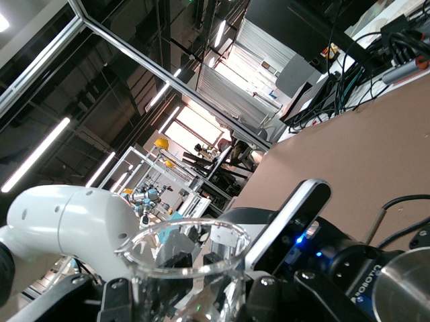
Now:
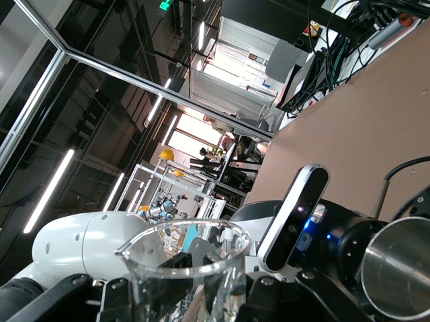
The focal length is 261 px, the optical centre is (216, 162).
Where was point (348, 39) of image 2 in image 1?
[363, 69]
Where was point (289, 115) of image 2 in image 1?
[291, 129]
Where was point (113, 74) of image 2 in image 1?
[126, 51]
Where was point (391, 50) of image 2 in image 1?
[402, 89]
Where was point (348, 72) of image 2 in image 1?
[357, 100]
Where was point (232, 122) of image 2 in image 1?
[233, 124]
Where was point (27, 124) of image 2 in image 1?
[29, 83]
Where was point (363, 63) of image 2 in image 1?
[373, 95]
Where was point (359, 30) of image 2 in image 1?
[376, 63]
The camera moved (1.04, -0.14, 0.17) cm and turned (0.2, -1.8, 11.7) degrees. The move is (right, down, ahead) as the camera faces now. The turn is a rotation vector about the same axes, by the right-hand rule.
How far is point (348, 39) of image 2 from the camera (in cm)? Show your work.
Same point in image 1: (363, 69)
Lens distortion: small
Corrected for the turn = (363, 69) rotated by (-0.2, 1.8, -11.7) degrees = (351, 39)
Disparity in x = 351 − 348 = 3 px, too small to triangulate
Depth by eye ≈ 78.3 cm
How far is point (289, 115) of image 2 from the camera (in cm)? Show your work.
Same point in image 1: (291, 129)
Lens distortion: small
Corrected for the turn = (291, 129) rotated by (-0.2, 1.8, -11.7) degrees = (292, 114)
Disparity in x = 292 − 289 = 3 px, too small to triangulate
Depth by eye ≈ 115.9 cm
